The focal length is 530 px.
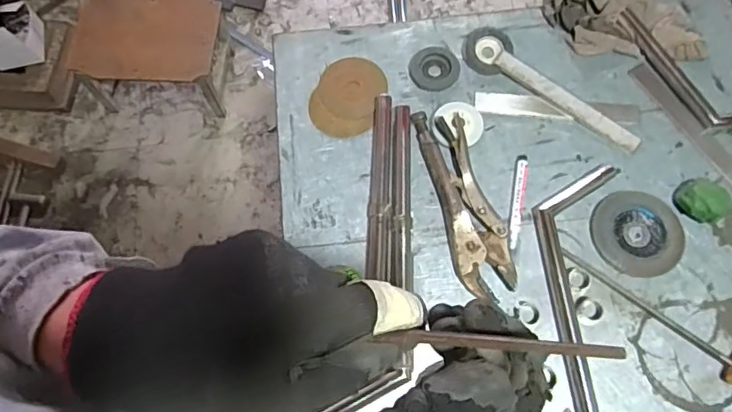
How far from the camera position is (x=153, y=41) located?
1.435 m

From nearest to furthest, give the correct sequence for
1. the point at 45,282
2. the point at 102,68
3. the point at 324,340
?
the point at 324,340 → the point at 45,282 → the point at 102,68

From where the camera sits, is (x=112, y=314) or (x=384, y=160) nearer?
(x=112, y=314)

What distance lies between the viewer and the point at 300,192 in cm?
61.5

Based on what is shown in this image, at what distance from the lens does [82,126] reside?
64.15 inches

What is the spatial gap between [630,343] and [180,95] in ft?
4.887

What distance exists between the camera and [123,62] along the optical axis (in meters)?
1.415

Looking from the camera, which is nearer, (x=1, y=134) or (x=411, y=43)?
(x=411, y=43)

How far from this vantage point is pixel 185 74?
55.63 inches

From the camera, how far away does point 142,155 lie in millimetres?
1590

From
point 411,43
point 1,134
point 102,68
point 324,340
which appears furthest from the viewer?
point 1,134

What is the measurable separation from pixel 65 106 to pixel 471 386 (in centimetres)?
175.0

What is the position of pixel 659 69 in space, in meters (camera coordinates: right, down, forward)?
(0.365, -0.170, 0.656)

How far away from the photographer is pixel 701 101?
63.5cm

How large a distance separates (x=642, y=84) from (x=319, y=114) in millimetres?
400

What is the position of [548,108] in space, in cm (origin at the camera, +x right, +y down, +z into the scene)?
(22.0, -11.9, 64.0)

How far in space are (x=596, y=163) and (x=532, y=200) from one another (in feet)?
0.293

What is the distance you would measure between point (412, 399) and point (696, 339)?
1.439 ft

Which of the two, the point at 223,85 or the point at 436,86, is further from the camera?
the point at 223,85

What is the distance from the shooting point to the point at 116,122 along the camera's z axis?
64.29 inches

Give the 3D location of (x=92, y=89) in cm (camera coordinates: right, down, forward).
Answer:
(-85.2, -36.3, 162.5)

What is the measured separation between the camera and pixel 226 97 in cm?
168.5

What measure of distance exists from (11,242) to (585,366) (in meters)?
0.511
